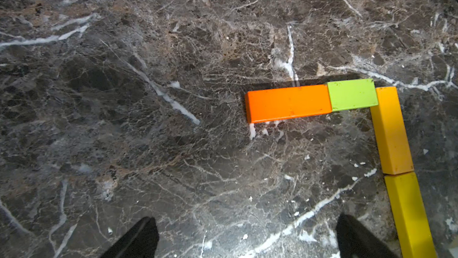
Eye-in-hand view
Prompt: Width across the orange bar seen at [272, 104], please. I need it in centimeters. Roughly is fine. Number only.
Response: 3

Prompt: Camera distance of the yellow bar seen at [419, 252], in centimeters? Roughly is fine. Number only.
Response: 21

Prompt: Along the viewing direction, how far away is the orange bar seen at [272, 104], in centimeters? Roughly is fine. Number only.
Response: 20

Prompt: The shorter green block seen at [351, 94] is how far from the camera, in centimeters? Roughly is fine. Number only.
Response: 22

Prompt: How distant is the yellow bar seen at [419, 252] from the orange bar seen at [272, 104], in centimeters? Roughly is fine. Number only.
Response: 21

